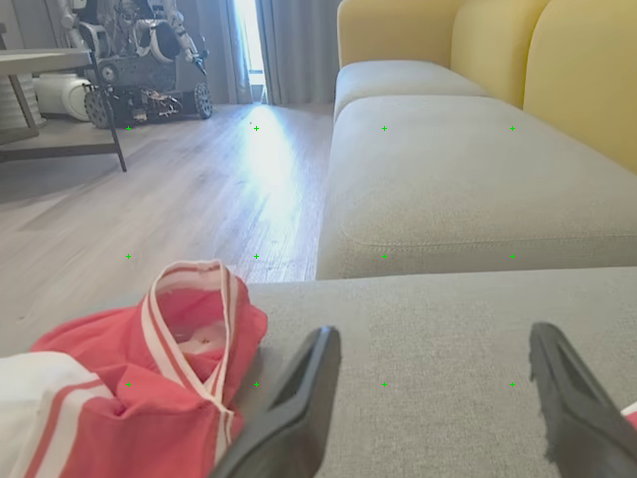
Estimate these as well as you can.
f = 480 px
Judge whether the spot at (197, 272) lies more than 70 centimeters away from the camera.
no
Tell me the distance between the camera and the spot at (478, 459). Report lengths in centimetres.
approx. 22.9 centimeters
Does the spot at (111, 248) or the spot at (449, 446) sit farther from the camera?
the spot at (111, 248)
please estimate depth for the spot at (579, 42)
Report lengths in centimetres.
approx. 111.3 centimeters
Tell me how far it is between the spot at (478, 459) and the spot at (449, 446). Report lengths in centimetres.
approx. 1.8 centimeters
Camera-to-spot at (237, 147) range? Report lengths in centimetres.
approx. 259.2 centimeters
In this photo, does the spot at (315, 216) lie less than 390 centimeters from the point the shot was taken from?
yes
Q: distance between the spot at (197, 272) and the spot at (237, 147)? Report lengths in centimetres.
approx. 234.5 centimeters
